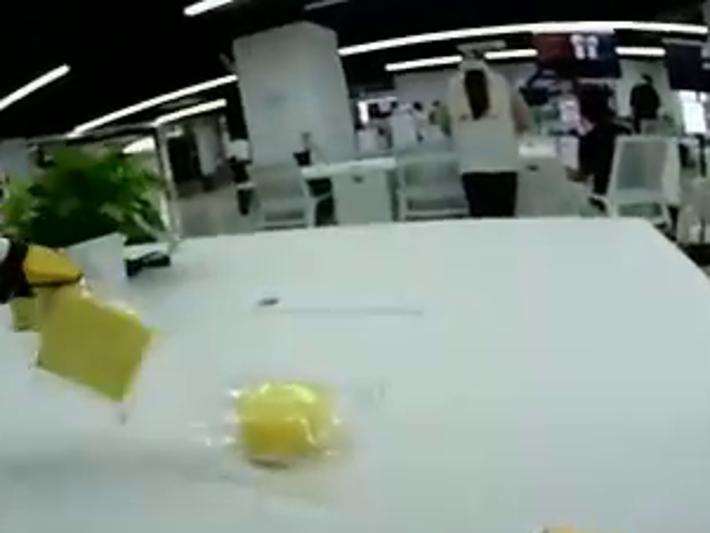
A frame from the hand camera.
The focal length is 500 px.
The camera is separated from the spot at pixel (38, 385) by 0.55 m.
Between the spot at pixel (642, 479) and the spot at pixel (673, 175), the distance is 2.90 m.
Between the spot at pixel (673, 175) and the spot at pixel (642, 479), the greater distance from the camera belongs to the spot at pixel (673, 175).
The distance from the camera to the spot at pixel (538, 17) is 5.46 m.
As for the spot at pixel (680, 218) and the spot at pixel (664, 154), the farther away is the spot at pixel (680, 218).
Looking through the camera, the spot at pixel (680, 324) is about 0.50 m away.
